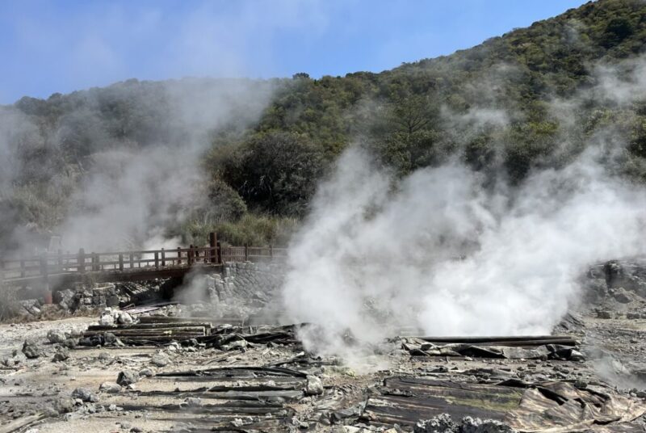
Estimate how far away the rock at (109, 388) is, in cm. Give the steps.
Edge pixels: (99, 386), (121, 389)
Physical size ~ 34.4 cm
Size in the image = sqrt((121 - 99)**2 + (389 - 386)**2) = 22 px
Focal length ~ 550 px
Distance = focal length * physical size / size in the image = 550 * 34.4 / 22 = 860.0 cm
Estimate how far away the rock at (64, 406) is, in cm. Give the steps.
Edge pixels: (53, 405), (73, 405)
Physical size ~ 27.1 cm
Size in the image = 73 - 53 = 20 px
Distance = focal length * physical size / size in the image = 550 * 27.1 / 20 = 745.2 cm
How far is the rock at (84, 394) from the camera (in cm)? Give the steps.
Edge pixels: (72, 391), (98, 399)
Physical size ~ 39.2 cm
Size in the image = sqrt((98 - 72)**2 + (399 - 391)**2) = 27 px
Distance = focal length * physical size / size in the image = 550 * 39.2 / 27 = 798.5 cm
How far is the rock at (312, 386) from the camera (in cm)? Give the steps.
Edge pixels: (314, 375), (314, 395)
Physical size ~ 28.1 cm
Size in the image = 395 - 375 = 20 px
Distance = focal length * physical size / size in the image = 550 * 28.1 / 20 = 772.8 cm
